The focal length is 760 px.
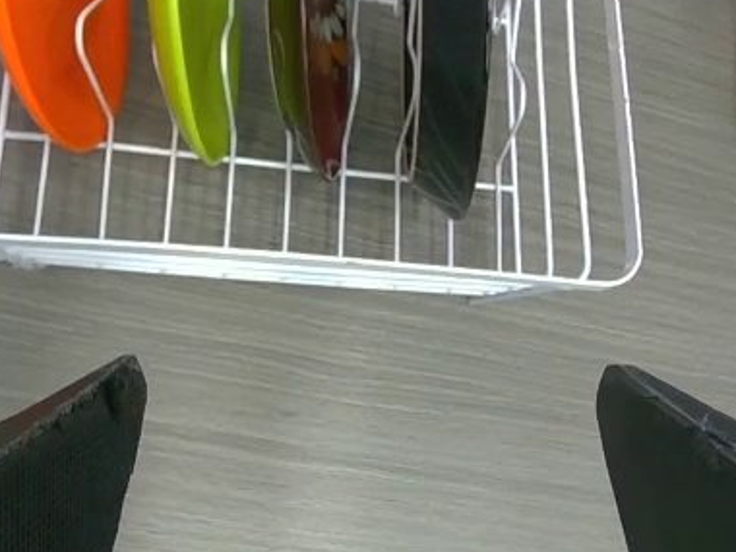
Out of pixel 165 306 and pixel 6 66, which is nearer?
pixel 6 66

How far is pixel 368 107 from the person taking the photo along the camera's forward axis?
1.475 ft

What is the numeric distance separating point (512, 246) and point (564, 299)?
45mm

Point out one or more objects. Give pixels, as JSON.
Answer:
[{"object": "rack", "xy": [260, 266]}]

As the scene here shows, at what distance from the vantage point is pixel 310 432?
395mm

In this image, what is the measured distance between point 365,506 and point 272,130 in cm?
21.1

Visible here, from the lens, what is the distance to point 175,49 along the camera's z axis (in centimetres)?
28.8

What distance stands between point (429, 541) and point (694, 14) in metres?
0.409

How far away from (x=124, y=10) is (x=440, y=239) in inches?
8.23

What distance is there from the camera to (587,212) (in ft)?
1.545

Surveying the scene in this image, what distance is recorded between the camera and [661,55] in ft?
1.700

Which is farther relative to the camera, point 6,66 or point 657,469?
point 6,66

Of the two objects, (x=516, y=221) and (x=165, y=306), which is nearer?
(x=165, y=306)

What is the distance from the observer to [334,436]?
0.397 m

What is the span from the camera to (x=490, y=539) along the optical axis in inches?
15.97

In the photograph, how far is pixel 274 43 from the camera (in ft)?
0.979

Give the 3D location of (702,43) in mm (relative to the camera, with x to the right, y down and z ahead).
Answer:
(237, -165, 531)

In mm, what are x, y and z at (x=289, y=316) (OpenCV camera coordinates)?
(-41, 22, 407)
